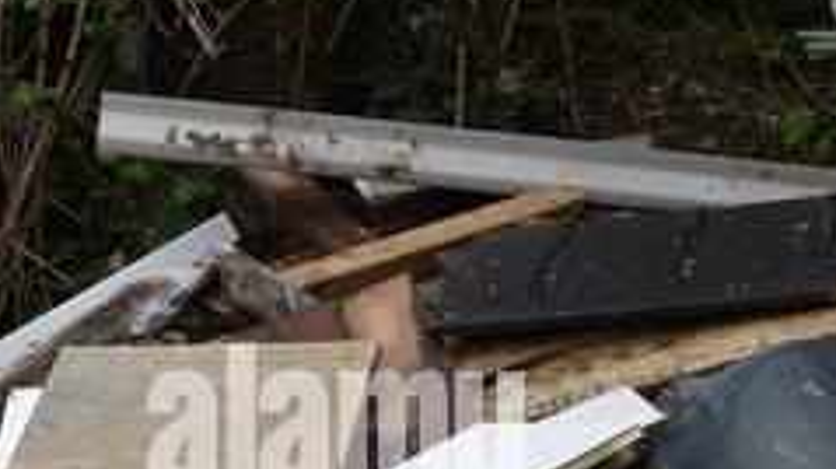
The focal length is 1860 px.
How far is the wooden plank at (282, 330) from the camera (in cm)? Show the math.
Opposite edges: (220, 338), (352, 336)
Actual size ≈ 32.8 cm
Apparent size = √((352 - 220)² + (338 - 336)²) = 132 px
Depth = focal length × actual size / apparent size = 1860 × 32.8 / 132 = 462.2 cm
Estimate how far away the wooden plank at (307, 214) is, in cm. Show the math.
Opposite edges: (248, 167), (357, 245)
Actual size ≈ 37.9 cm
Apparent size = √((357 - 248)² + (245 - 167)²) = 134 px
Depth = focal length × actual size / apparent size = 1860 × 37.9 / 134 = 526.1 cm
